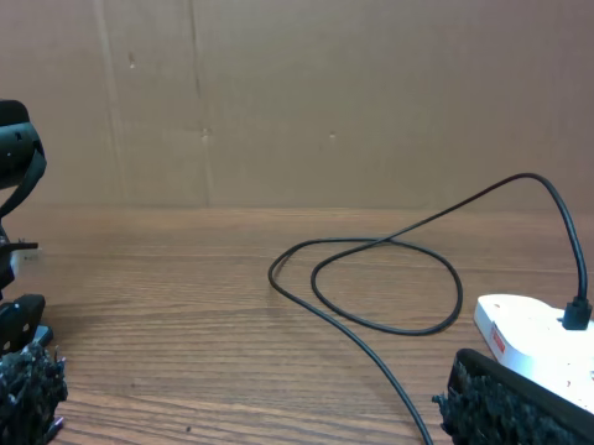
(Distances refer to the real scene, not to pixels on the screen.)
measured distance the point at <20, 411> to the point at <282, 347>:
11.6 inches.
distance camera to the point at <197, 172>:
24.2 inches.
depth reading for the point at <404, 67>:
21.4 inches.
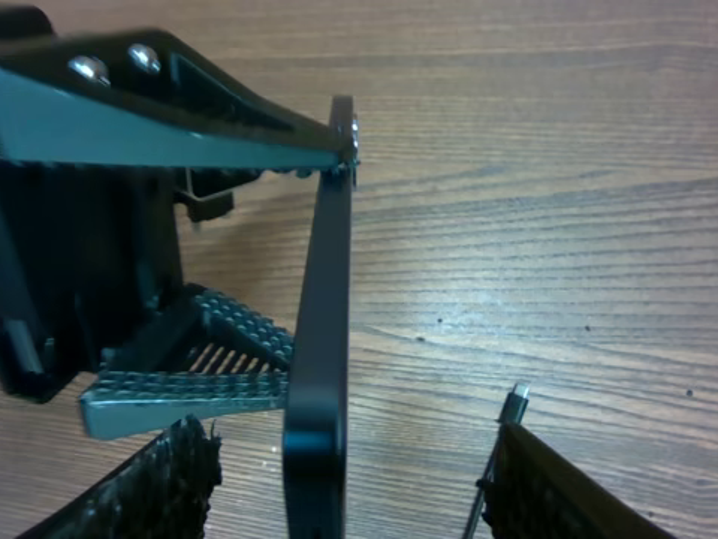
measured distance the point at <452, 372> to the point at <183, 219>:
8.7 inches.
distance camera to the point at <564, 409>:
11.5 inches.
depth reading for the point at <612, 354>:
11.7 inches.
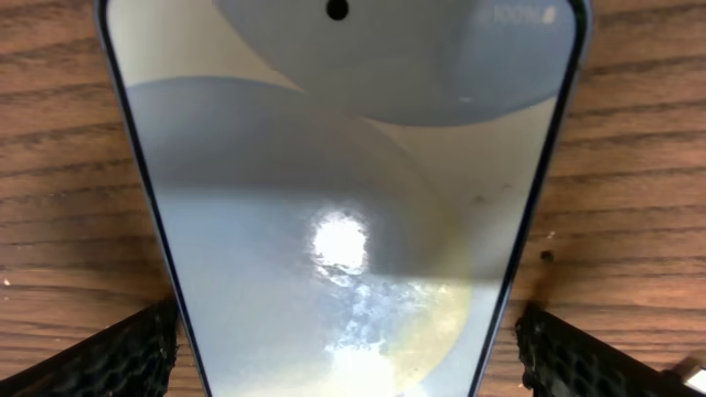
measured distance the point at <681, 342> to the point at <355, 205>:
3.9 inches.
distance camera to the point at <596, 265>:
3.3 inches.
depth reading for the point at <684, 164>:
2.8 inches.
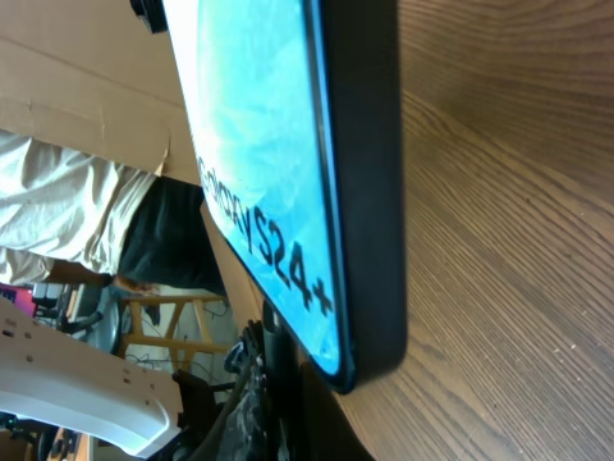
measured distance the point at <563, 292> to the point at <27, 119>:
30.2 inches.
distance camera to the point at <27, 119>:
26.0 inches.
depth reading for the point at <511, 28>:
13.8 inches.
